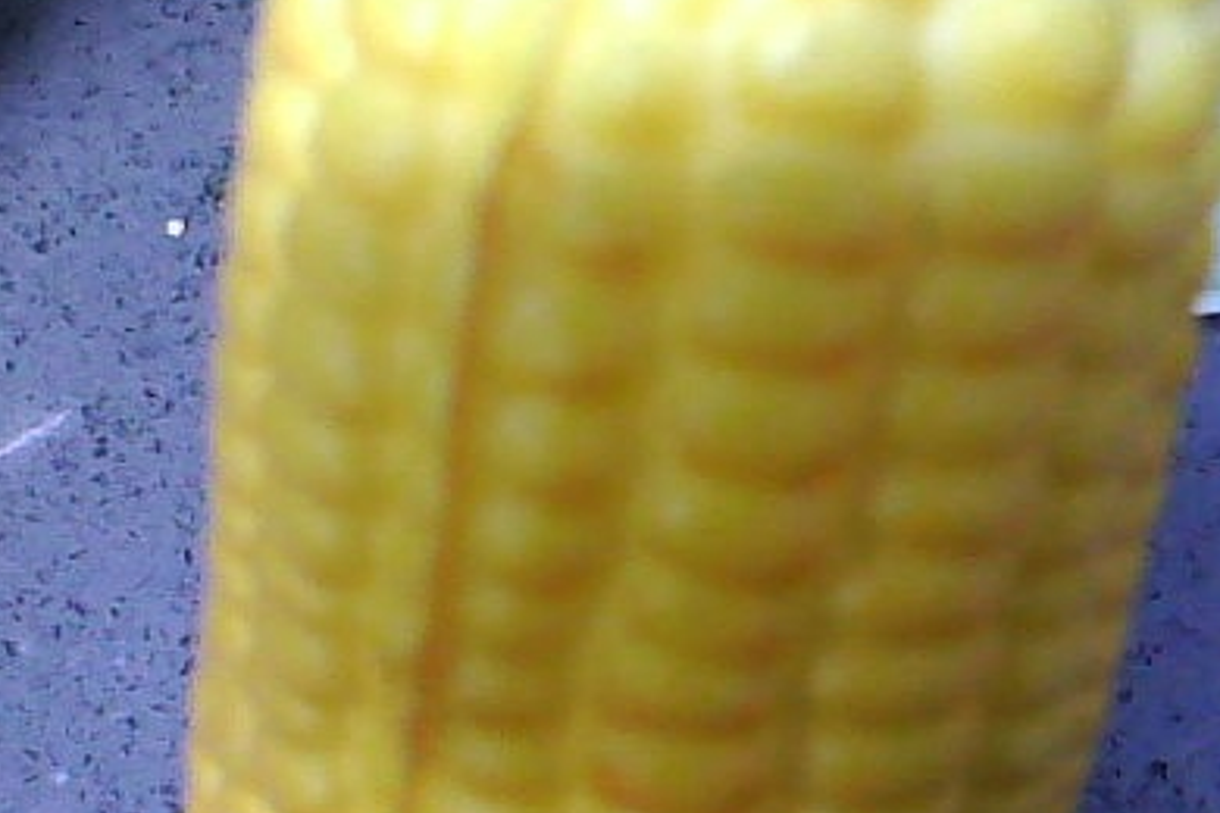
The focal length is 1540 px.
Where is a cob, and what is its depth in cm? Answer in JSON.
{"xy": [733, 170], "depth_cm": 6.2}
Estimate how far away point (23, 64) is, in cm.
26.2
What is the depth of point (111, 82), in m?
0.261
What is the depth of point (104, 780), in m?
0.234
